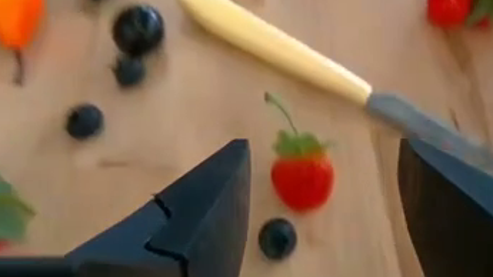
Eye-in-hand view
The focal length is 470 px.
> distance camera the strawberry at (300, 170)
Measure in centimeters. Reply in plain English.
The distance from the camera to the strawberry at (300, 170) is 18.6 cm.
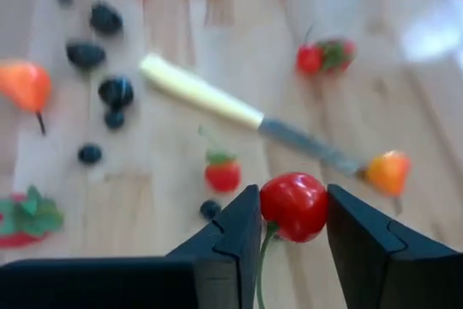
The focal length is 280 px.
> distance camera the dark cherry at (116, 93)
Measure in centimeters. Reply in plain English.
The distance from the camera to the dark cherry at (116, 93) is 20.4 cm.
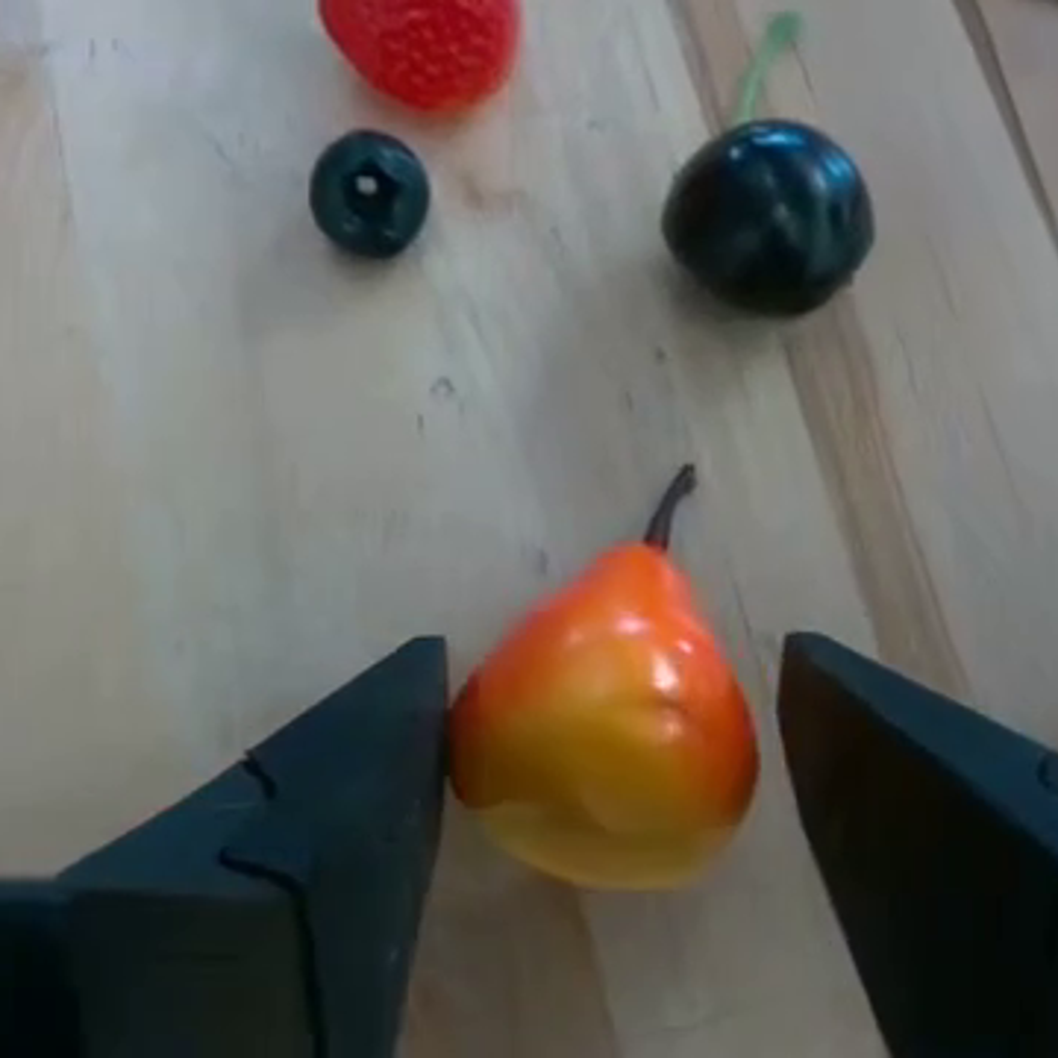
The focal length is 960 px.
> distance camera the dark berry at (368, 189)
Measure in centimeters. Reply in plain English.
The distance from the camera to the dark berry at (368, 189) is 11.8 cm.
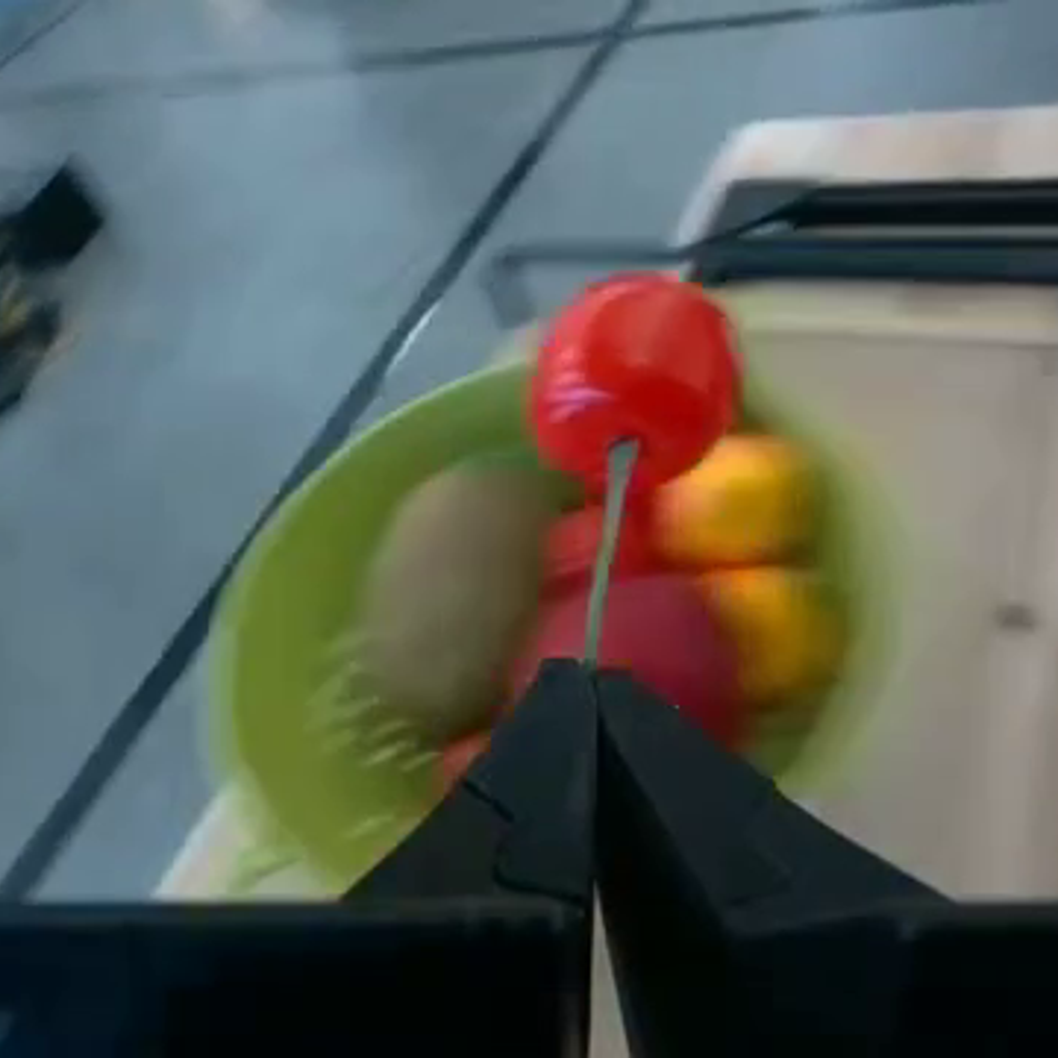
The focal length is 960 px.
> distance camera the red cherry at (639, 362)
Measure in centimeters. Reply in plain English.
The distance from the camera to the red cherry at (639, 362) is 10.9 cm.
